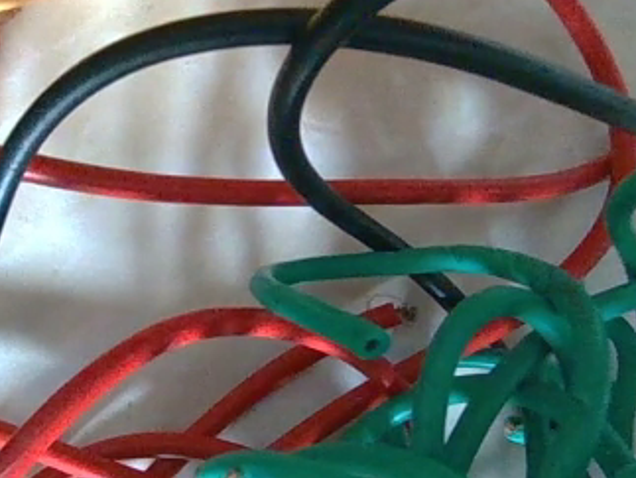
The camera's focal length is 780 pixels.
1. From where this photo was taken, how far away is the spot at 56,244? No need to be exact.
0.10 m.
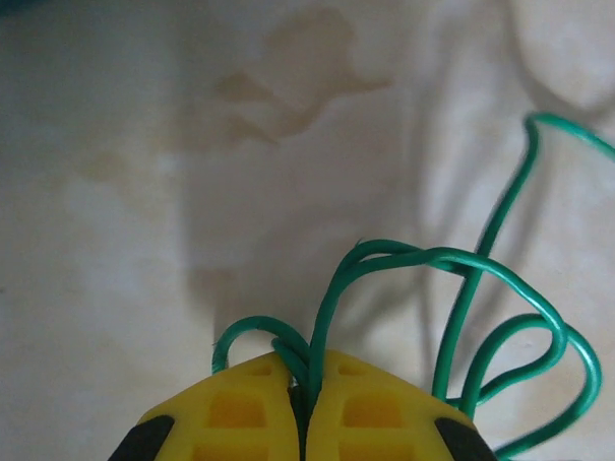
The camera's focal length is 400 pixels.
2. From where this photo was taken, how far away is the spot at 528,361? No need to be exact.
0.11 m.
